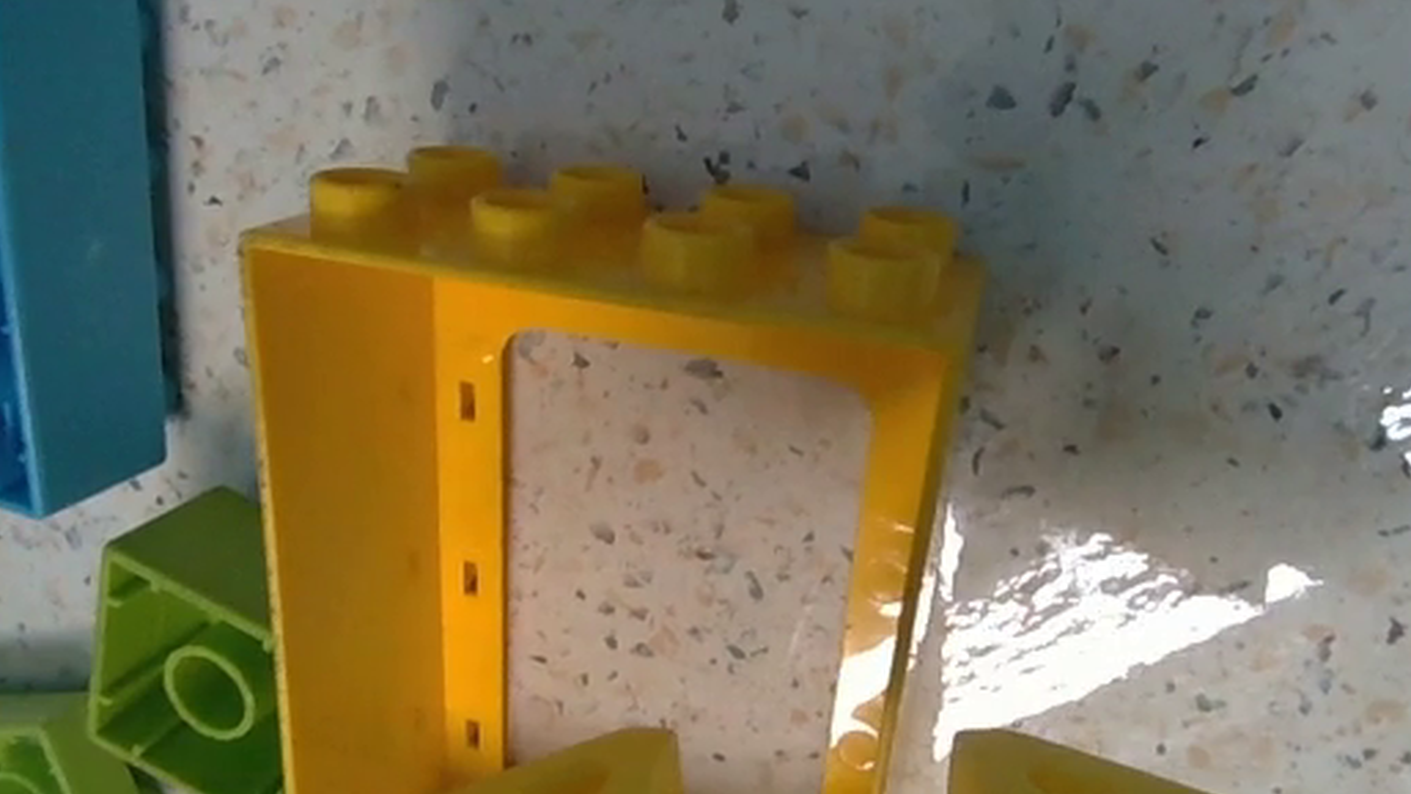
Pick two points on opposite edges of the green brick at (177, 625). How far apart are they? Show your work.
True span ≈ 3.6 cm
Endpoints: (170, 512), (189, 789)
Apparent span = √((189 - 170)² + (789 - 512)²) = 278 px
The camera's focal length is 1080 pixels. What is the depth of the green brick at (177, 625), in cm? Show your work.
Depth = focal length × true span / apparent span = 1080 × 3.6 / 278 = 14.0 cm
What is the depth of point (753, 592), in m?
0.131
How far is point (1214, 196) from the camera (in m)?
0.103
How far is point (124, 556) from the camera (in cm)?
12.7
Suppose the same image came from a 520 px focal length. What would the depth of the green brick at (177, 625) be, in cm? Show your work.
Depth = focal length × true span / apparent span = 520 × 3.6 / 278 = 6.7 cm
